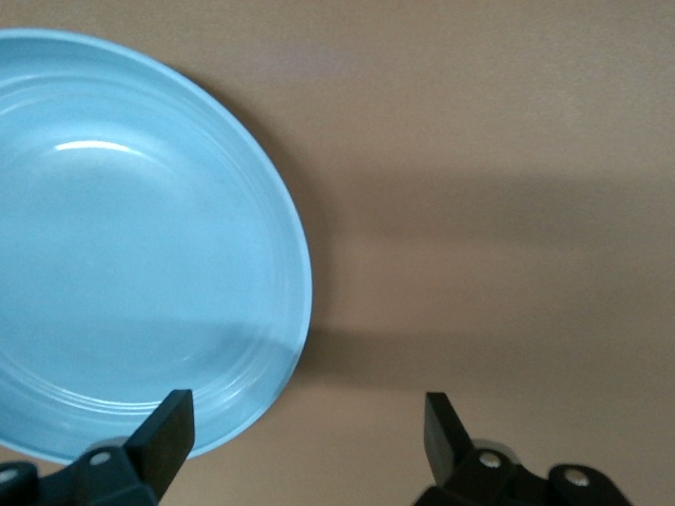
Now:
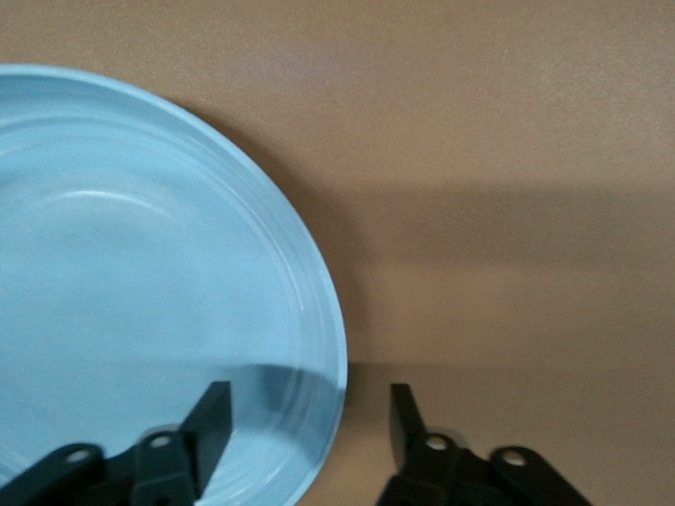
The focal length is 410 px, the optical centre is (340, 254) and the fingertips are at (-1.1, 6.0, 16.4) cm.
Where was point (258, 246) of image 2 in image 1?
[249, 211]
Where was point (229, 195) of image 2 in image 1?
[224, 158]
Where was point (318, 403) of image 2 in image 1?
[277, 358]
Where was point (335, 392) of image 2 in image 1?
[292, 353]
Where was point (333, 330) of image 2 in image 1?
[302, 297]
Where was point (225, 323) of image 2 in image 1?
[209, 282]
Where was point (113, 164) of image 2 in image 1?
[115, 120]
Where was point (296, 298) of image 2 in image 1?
[275, 266]
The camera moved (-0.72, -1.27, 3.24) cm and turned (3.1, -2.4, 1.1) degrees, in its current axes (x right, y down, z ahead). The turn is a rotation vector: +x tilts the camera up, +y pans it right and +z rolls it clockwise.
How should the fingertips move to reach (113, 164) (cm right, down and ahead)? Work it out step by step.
In image 1: (115, 120)
Lens distortion: small
Without the rotation = (115, 120) rotated by (-3.1, 2.4, -1.1) degrees = (138, 151)
Parallax in x = 138 - 113 = 25 px
Pixels from centre = 138 - 340 = -202 px
Depth = (focal length * move right - pixels from centre * move ahead) / parallax = (410 * (-0.72) - (-202) * 3.24) / 25 = (-295.2 - (-654.48)) / 25 = 359.28 / 25 = 14.4 cm
Right of the camera = (x - centre x) * depth / focal length = (113 - 340) * 14.4 / 410 = -8.0 cm
Down from the camera = (y - centre y) * depth / focal length = (164 - 254) * 14.4 / 410 = -3.2 cm
Offset = (right, down, depth) - fingertips = (-8.0, -3.2, 14.4) - (-1.1, 6.0, 16.4) = (-6.9, -9.2, -2.0) cm
Would the fingertips close on that exact spot? no
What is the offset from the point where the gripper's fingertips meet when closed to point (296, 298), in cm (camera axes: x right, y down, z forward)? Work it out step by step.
In image 1: (275, 266)
Lens distortion: small
Without the rotation = (275, 266) rotated by (-3.1, 2.4, -1.1) degrees = (293, 289)
Parallax in y = 289 - 298 = -9 px, too small to triangulate
Depth by eye ~ 15.4 cm
Right of the camera = (x - centre x) * depth / focal length = (296 - 340) * 15.4 / 410 = -1.7 cm
Down from the camera = (y - centre y) * depth / focal length = (298 - 254) * 15.4 / 410 = 1.7 cm
Offset = (right, down, depth) - fingertips = (-1.7, 1.7, 15.4) - (-1.1, 6.0, 16.4) = (-0.6, -4.3, -1.0) cm
Would the fingertips close on that exact spot? no
